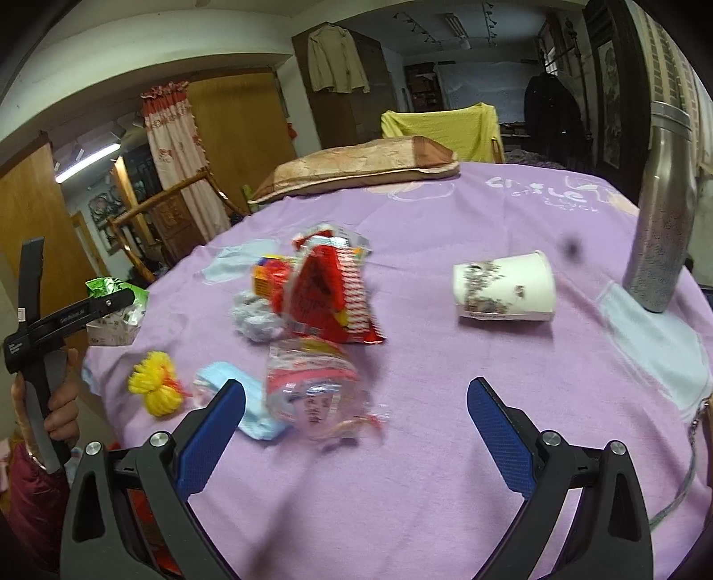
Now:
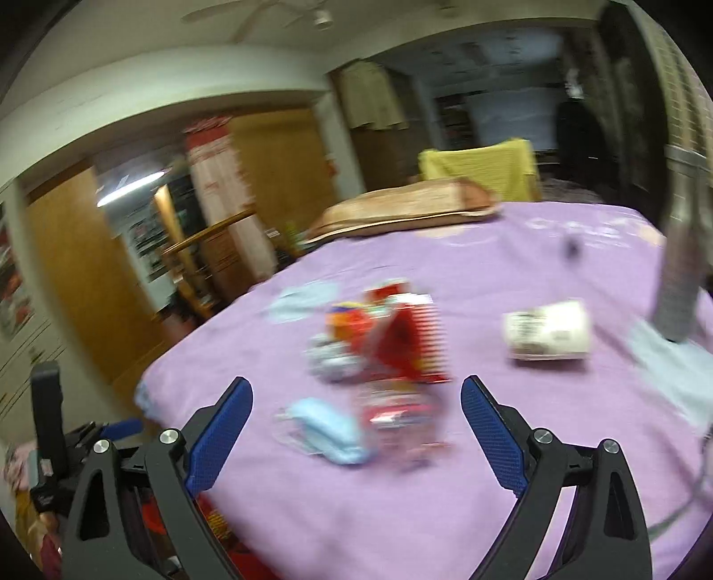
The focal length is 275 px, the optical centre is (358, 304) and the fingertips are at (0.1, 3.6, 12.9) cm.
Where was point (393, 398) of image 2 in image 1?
[312, 361]
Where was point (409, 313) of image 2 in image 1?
[329, 258]
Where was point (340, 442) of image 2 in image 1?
[253, 413]
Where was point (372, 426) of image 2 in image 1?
[283, 393]
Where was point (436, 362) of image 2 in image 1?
[363, 318]
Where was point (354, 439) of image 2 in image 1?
[265, 409]
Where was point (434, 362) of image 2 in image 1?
[360, 316]
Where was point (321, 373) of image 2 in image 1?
[243, 334]
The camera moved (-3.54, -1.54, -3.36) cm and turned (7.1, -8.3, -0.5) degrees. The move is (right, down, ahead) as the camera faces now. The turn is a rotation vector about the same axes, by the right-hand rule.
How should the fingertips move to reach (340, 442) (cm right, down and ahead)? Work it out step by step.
In image 1: (253, 413)
Lens distortion: too large to triangulate
Estimated depth ≈ 19.5 cm
Right of the camera ≈ -1.4 cm
Down from the camera ≈ 10.7 cm
Offset = (right, down, depth) − fingertips = (-1.4, 10.7, 19.5) − (0.1, 3.6, 12.9) = (-1.5, 7.1, 6.6) cm
Between the fingers? no
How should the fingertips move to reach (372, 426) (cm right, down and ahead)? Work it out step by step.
In image 1: (283, 393)
Lens distortion: too large to triangulate
Estimated depth ≈ 17.7 cm
Right of the camera ≈ 1.0 cm
Down from the camera ≈ 8.4 cm
Offset = (right, down, depth) − fingertips = (1.0, 8.4, 17.7) − (0.1, 3.6, 12.9) = (0.9, 4.8, 4.8) cm
Between the fingers? no
